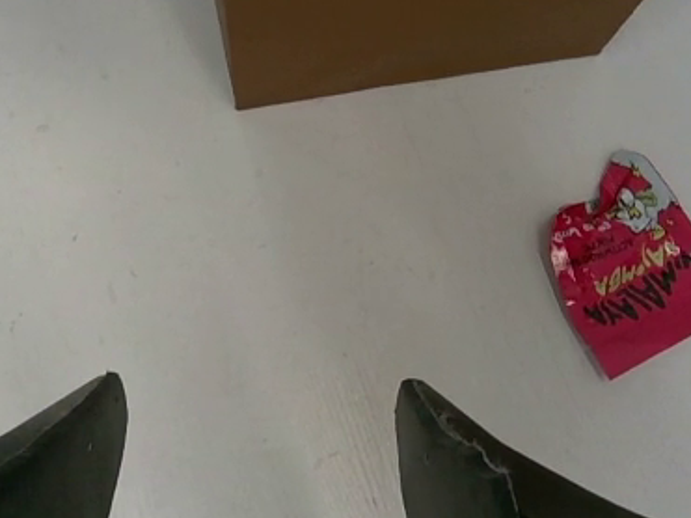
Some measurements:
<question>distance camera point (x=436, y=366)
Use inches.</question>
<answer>14.8 inches</answer>
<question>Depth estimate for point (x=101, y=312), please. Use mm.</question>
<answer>371 millimeters</answer>
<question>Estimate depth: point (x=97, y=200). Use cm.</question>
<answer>38.7 centimeters</answer>
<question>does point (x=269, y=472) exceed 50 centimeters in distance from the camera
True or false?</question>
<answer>False</answer>
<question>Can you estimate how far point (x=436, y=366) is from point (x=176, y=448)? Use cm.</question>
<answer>13.9 centimeters</answer>
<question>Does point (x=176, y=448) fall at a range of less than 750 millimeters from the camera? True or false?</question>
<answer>True</answer>
